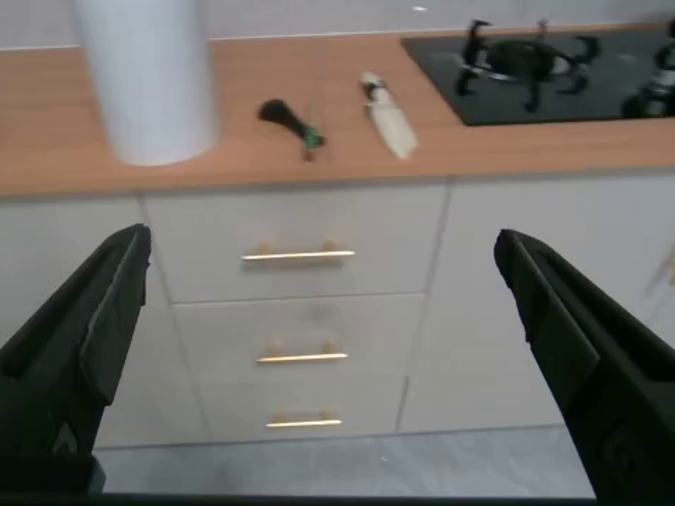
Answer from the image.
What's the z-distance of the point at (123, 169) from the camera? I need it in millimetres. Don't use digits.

Five hundred five millimetres

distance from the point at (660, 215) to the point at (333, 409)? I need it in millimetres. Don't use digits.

Six hundred two millimetres

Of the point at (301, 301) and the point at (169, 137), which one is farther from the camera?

The point at (301, 301)

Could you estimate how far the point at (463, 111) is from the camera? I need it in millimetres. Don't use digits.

Six hundred forty-four millimetres

